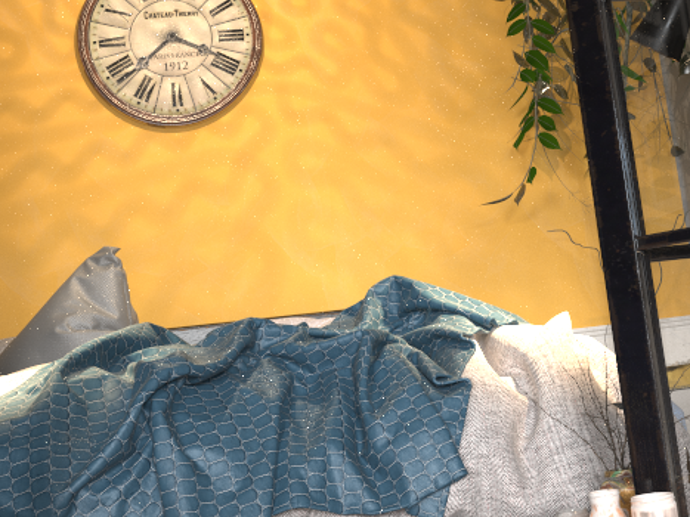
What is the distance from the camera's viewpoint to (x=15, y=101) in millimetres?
5228

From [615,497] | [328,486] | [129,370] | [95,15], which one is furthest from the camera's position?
[95,15]

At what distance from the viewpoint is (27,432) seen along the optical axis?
9.72ft

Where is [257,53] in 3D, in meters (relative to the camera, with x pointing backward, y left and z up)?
(-5.35, 0.36, 0.83)

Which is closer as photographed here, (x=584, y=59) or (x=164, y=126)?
(x=584, y=59)

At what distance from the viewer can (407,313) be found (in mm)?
3661

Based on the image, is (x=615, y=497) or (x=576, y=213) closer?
(x=615, y=497)

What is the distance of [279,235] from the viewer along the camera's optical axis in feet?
17.4

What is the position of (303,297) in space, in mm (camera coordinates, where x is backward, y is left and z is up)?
(-5300, 160, -151)

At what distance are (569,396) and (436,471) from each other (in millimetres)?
387

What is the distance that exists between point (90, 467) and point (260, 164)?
2.61 meters

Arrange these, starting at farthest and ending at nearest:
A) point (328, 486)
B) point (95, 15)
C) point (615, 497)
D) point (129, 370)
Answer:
point (95, 15) → point (129, 370) → point (328, 486) → point (615, 497)

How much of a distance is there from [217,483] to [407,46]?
2.96m

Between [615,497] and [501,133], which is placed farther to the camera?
[501,133]

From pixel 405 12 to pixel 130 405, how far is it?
118 inches

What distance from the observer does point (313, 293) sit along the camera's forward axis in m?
5.31

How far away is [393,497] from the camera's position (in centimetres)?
295

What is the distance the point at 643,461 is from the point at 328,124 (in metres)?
2.98

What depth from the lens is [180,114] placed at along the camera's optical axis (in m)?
5.28

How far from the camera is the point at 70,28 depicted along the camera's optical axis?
5.29 meters

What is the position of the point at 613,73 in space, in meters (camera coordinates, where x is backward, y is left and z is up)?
(-2.73, -0.57, 0.39)

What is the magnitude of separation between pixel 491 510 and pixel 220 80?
2.78m

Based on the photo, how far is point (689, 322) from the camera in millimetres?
2623
